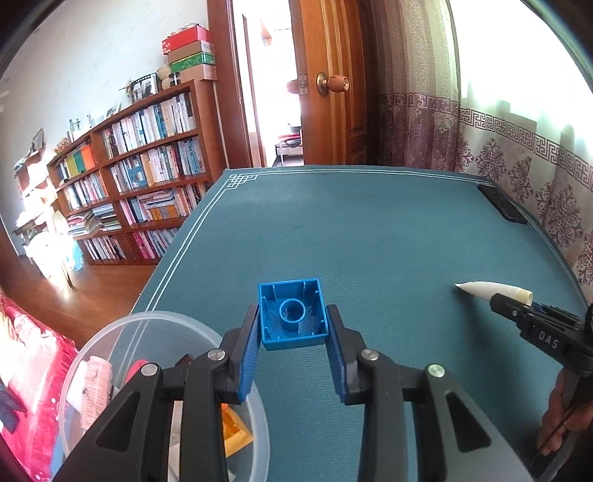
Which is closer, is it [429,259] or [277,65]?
[429,259]

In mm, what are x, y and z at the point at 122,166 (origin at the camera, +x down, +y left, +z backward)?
(-544, 1060, -1057)

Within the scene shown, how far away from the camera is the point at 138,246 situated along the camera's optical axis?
140.6 cm

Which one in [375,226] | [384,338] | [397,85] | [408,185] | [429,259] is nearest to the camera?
[384,338]

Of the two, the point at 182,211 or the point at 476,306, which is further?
the point at 182,211

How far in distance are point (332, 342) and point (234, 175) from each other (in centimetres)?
52.3

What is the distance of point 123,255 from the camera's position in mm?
1469

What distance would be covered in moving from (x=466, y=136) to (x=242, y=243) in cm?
63.7

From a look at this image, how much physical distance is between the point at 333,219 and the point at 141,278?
1530 mm

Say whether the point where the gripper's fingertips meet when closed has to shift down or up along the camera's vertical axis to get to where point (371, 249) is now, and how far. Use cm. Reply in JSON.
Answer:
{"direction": "up", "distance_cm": 4.0}

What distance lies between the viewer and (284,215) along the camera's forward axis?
0.36 metres

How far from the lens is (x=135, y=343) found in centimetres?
18.7

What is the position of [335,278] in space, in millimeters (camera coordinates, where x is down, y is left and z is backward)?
(29, -49, -254)

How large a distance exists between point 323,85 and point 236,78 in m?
0.74

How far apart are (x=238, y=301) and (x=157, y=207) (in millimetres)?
1319

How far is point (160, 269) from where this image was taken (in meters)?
0.29

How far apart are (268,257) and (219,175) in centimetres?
100.7

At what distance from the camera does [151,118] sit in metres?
0.90

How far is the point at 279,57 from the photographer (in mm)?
2330

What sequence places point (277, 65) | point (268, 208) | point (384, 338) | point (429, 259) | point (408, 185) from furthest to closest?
point (277, 65), point (408, 185), point (268, 208), point (429, 259), point (384, 338)

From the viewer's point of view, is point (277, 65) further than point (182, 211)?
Yes

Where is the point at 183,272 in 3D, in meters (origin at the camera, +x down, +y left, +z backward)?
(0.026, 0.148, -0.284)

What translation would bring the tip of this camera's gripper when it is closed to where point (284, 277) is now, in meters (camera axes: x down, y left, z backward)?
(-0.007, 0.009, -0.132)

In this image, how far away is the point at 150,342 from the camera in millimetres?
189

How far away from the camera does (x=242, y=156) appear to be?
1199mm

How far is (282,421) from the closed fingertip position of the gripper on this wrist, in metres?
0.10

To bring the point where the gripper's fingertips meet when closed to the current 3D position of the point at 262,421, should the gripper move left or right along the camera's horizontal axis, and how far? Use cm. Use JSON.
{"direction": "left", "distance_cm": 1.9}
